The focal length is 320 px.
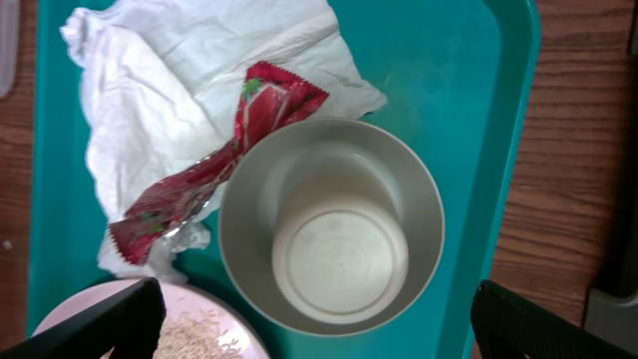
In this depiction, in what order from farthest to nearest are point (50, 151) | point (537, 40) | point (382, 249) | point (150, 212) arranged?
point (50, 151) → point (537, 40) → point (150, 212) → point (382, 249)

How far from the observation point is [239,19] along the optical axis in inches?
7.85

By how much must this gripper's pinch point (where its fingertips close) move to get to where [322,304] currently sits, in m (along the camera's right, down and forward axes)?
(0.003, 0.019, 0.042)

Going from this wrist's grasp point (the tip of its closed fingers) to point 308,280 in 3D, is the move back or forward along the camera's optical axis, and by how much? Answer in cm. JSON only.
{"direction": "forward", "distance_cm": 4.1}

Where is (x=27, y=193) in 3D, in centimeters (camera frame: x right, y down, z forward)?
(-20.5, 1.1, 22.8)

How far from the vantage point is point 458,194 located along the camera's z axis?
0.215 m

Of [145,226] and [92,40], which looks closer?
[145,226]

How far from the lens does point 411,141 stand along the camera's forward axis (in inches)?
8.36

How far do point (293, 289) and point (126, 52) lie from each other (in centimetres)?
17.2

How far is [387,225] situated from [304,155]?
76 millimetres

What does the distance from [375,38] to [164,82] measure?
0.134m

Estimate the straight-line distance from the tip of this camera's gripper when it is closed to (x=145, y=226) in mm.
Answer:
96

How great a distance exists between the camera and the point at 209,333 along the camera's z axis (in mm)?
227

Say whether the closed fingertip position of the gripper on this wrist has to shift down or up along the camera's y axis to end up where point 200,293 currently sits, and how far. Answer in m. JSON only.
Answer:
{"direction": "down", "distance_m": 0.042}

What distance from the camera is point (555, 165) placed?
212 mm

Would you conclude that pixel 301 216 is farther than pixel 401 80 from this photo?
No

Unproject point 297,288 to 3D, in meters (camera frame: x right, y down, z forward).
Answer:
(-0.008, 0.047, 0.137)

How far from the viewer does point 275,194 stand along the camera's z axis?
0.197 metres

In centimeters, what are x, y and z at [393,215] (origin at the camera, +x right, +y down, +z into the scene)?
(3.2, 1.6, 13.4)

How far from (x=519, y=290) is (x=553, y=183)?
3.03 inches

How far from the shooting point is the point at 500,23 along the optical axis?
198mm

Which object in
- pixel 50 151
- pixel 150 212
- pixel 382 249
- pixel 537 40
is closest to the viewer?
pixel 382 249

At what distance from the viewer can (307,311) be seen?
0.135m

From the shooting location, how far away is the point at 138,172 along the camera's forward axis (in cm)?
19.1

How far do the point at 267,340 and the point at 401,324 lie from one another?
9.6 cm

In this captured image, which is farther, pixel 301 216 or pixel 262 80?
pixel 262 80
